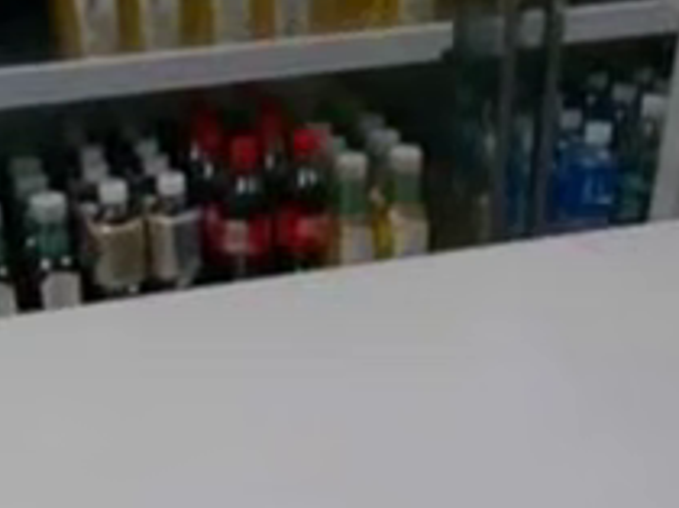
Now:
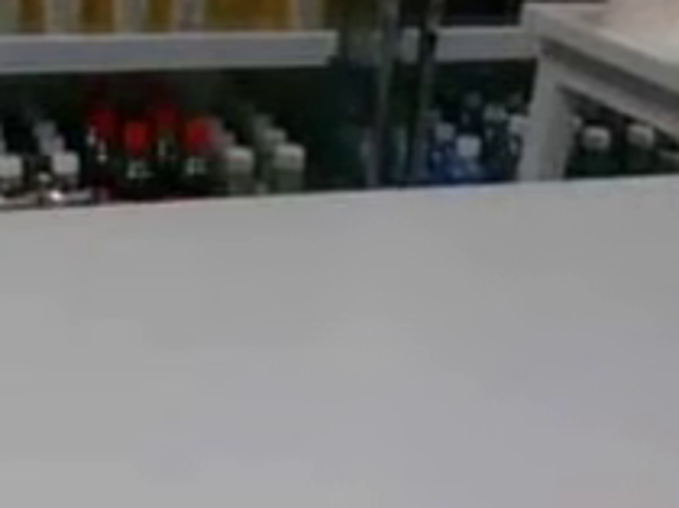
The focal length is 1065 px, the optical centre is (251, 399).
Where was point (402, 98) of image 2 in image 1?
[527, 86]
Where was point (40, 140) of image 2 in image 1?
[143, 160]
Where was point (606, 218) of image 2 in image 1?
out of view
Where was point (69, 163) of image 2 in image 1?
[175, 183]
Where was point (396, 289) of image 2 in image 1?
[596, 373]
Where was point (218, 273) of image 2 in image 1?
[384, 364]
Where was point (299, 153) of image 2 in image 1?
[415, 154]
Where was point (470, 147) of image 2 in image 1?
[600, 132]
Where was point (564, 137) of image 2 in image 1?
out of view
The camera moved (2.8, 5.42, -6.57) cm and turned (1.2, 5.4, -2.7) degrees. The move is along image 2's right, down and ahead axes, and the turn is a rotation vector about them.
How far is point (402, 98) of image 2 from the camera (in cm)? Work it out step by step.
In image 1: (527, 86)
Lens distortion: small
Without the rotation = (527, 86) rotated by (-1.2, -5.4, 2.7) degrees = (434, 127)
Parallax in x = 434 - 402 = 32 px
Pixels from centre = 434 - 251 = 183 px
Depth = (focal length * move right - pixels from centre * move ahead) / parallax = (1065 * 2.8 - 183 * (-6.57)) / 32 = (2982 - (-1202.31)) / 32 = 4184.31 / 32 = 130.8 cm
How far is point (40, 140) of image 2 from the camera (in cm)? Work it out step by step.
In image 1: (143, 160)
Lens distortion: small
Without the rotation = (143, 160) rotated by (-1.2, -5.4, 2.7) degrees = (52, 173)
Parallax in y = 173 - 140 = 33 px
Pixels from centre = 173 - 399 = -226 px
Depth = (focal length * move down - pixels from centre * move ahead) / parallax = (1065 * 5.42 - (-226) * (-6.57)) / 33 = (5772.3 - 1484.82) / 33 = 4287.48 / 33 = 129.9 cm
